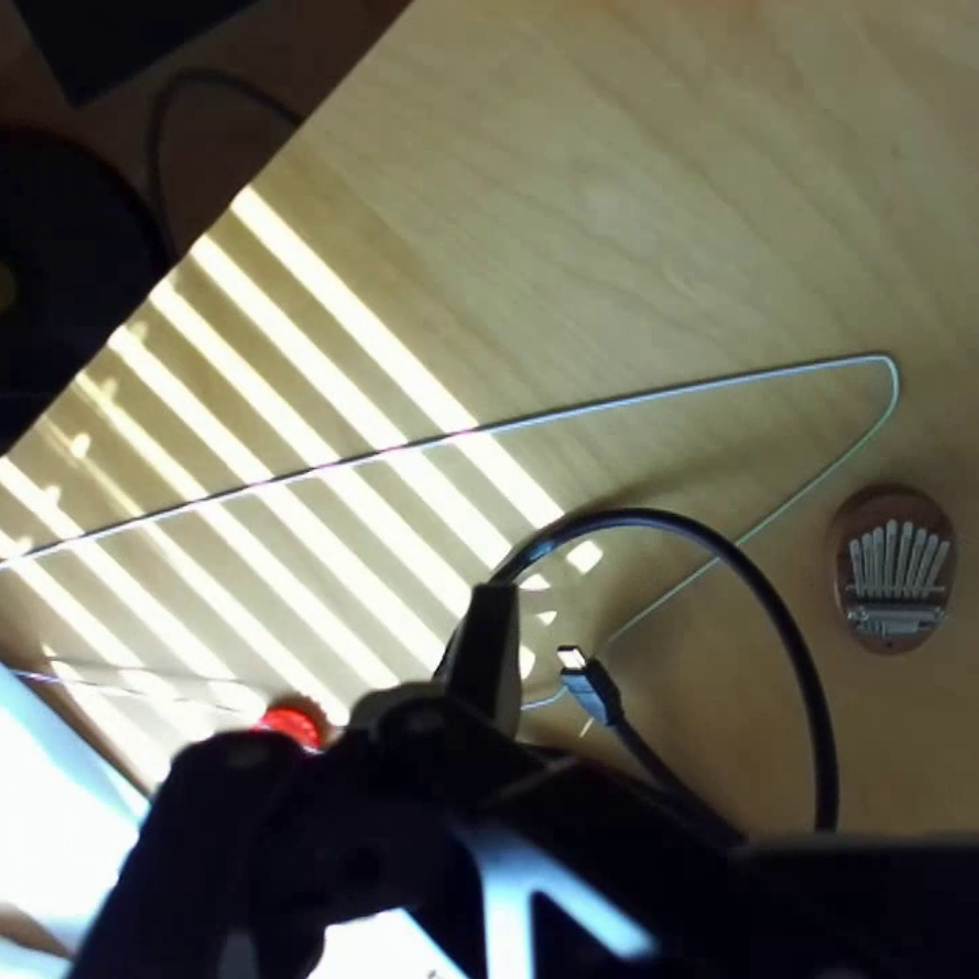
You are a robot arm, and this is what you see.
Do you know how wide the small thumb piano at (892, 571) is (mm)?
The real-world width of the small thumb piano at (892, 571) is close to 49 millimetres.
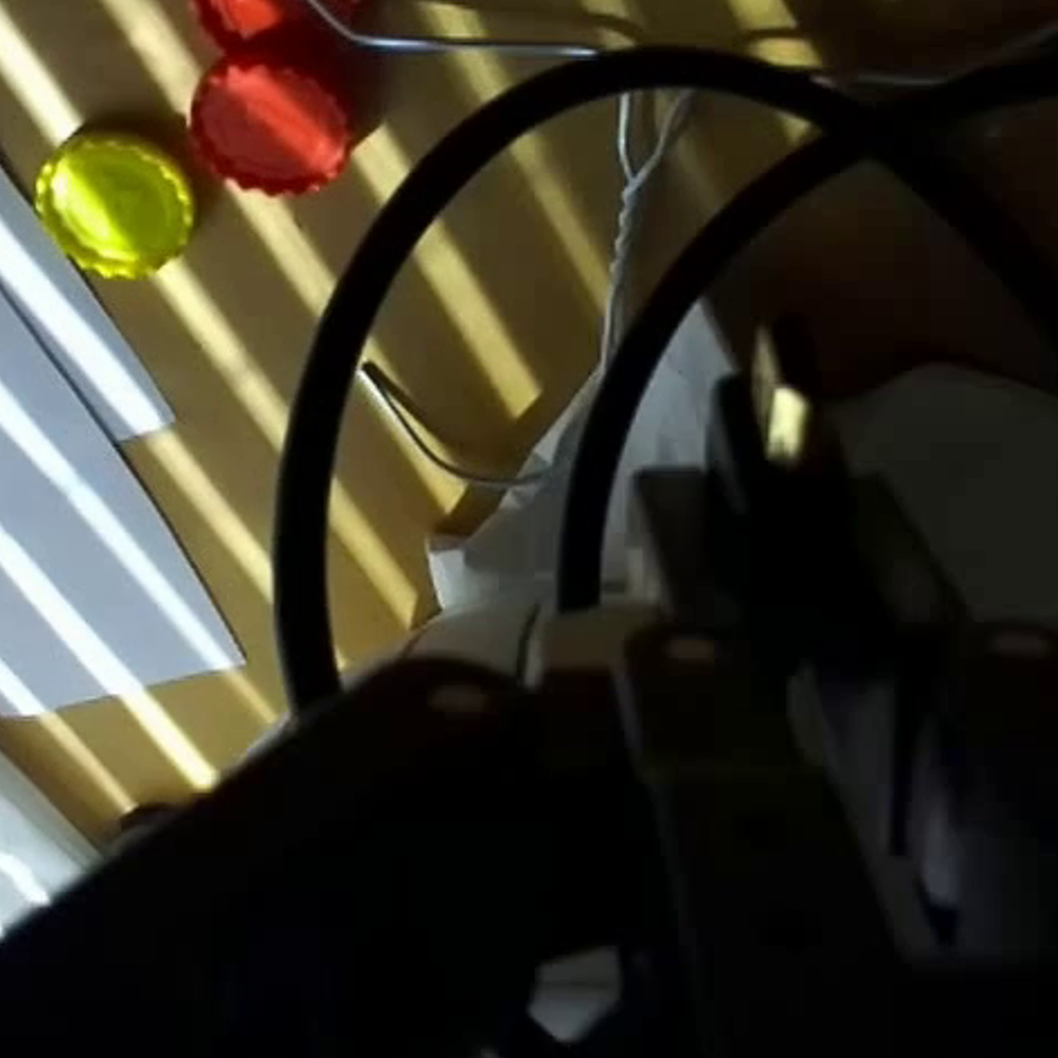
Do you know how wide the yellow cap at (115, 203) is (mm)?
The real-world width of the yellow cap at (115, 203) is close to 31 millimetres.
